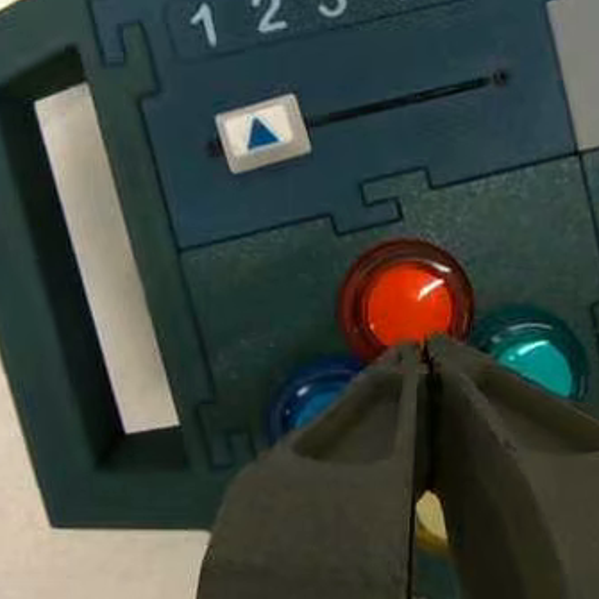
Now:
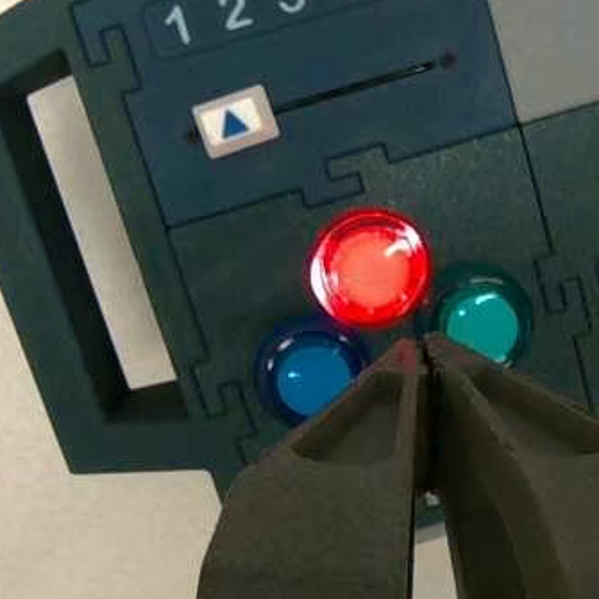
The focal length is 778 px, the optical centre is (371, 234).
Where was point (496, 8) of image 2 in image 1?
[557, 22]
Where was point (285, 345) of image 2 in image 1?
[304, 391]
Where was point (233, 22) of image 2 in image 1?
[266, 24]
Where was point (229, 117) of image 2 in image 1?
[257, 126]
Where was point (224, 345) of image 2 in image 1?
[235, 388]
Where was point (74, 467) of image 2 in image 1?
[56, 519]
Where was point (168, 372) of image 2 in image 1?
[171, 416]
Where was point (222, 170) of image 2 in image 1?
[245, 188]
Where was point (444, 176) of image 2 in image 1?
[493, 206]
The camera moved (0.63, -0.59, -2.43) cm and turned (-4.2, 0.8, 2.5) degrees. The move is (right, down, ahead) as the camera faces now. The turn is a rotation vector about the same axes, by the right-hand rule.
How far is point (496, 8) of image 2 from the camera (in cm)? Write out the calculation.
Same point in image 1: (557, 22)
Lens distortion: small
With the camera's turn undone = (557, 22) rotated by (4.2, -0.8, -2.5) degrees = (539, -48)
Disparity in y = -48 - 8 = -56 px
Pixels from centre = -48 - 234 = -282 px
Depth = (focal length * move down - pixels from centre * move ahead) / disparity = (778 * (-0.59) - (-282) * (-2.43)) / (-56) = (-459.02 - 685.26) / (-56) = -1144.28 / (-56) = 20.4 cm
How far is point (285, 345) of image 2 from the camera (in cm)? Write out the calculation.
Same point in image 1: (304, 391)
Lens distortion: small
With the camera's turn undone = (304, 391) rotated by (4.2, -0.8, -2.5) degrees = (300, 336)
Disparity in x = 300 - 285 = 15 px
Pixels from centre = 300 - 371 = -71 px
Depth = (focal length * move right - pixels from centre * move ahead) / disparity = (778 * 0.63 - (-71) * (-2.43)) / 15 = (490.14 - 172.53) / 15 = 317.61 / 15 = 21.2 cm
